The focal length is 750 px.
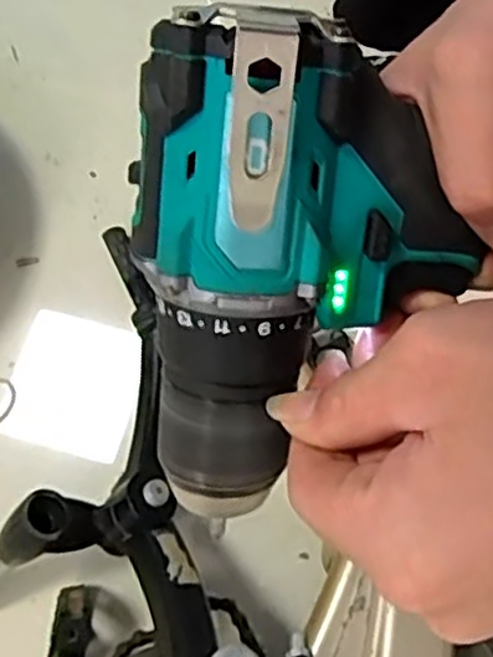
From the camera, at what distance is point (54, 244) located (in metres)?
0.70

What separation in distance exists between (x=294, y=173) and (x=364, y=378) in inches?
2.17

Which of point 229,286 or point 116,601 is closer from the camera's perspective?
point 229,286

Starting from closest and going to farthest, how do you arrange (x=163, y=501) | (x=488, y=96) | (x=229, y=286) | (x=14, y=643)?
(x=488, y=96) < (x=229, y=286) < (x=163, y=501) < (x=14, y=643)

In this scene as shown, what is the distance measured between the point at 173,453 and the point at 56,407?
45.1 cm

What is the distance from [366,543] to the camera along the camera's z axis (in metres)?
0.17

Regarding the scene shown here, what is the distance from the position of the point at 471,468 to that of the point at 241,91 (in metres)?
0.10

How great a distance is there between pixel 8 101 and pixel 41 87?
35mm

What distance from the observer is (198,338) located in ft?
0.69

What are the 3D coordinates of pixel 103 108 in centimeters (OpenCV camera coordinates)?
(-14.1, -22.0, 73.2)

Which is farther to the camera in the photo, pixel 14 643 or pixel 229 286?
pixel 14 643

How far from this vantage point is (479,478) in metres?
0.16

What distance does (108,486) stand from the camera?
0.64 metres

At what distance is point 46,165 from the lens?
72.3 centimetres

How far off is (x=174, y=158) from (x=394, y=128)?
6.0cm

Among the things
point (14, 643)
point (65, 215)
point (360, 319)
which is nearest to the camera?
point (360, 319)

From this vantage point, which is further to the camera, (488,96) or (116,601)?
(116,601)

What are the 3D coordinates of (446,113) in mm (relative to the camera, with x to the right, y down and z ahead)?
(51, -55, 181)

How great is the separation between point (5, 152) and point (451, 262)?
0.60m

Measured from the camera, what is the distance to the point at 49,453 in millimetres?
659

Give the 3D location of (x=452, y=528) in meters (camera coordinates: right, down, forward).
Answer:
(0.042, 0.039, 0.158)

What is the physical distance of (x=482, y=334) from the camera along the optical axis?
0.541ft

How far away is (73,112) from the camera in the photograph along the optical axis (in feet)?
2.41
